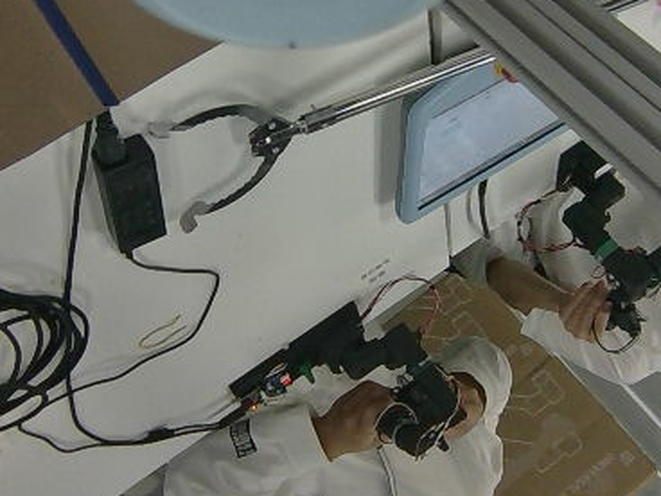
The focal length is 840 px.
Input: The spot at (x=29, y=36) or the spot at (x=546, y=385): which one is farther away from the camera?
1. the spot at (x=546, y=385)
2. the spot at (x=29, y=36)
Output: 1
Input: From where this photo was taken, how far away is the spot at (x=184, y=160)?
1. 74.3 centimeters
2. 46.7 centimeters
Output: 1
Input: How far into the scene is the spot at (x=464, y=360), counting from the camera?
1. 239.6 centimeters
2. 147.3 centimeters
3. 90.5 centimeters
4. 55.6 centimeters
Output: 2
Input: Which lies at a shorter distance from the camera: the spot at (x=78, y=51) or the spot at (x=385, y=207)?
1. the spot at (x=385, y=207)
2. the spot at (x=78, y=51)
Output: 2
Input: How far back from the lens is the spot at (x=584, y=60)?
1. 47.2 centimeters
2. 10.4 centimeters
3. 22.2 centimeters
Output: 1
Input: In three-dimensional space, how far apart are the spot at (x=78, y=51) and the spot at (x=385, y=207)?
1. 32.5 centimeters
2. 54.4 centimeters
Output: 2
